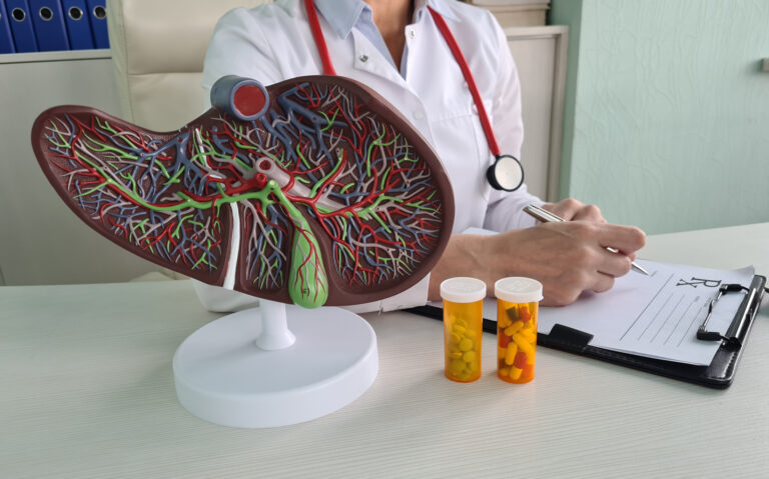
[request] Edge to edge, how wide is the amber pill bottle seen at (463, 327)?
[reply] 1.0 in
[request] Could you tell me the width of the clipboard clip?
[reply] 1.1 in
[request] What is the distance between the camera and the white bottle cap seen at (463, 290)?
[reply] 19.7 in
[request] What's the span of the amber pill bottle seen at (463, 327) along its longest direction?
[reply] 2.7 in
[request] how long is the thing, the white bottle cap seen at (463, 290)
[reply] 1.1 in
